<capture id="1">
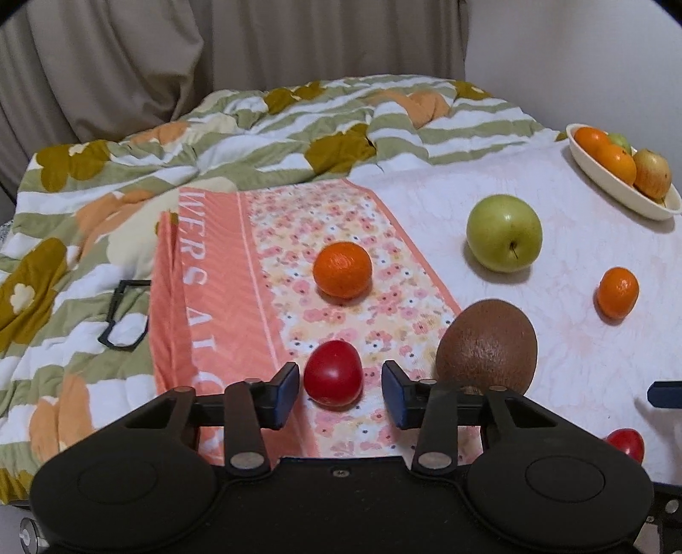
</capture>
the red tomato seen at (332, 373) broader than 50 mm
No.
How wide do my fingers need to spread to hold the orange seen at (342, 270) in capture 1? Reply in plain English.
Best guess: 36 mm.
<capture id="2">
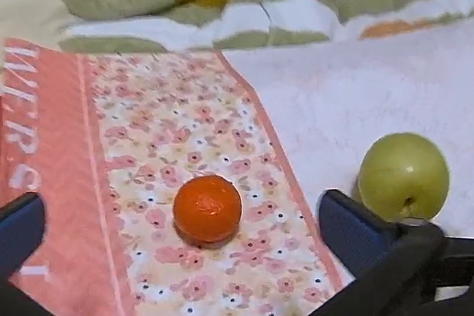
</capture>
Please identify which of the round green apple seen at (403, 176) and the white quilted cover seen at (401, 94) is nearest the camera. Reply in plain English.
That would be the round green apple.
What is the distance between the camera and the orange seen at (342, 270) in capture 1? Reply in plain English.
It's about 184 mm away.
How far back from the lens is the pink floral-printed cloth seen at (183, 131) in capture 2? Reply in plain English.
Somewhere near 296 mm.
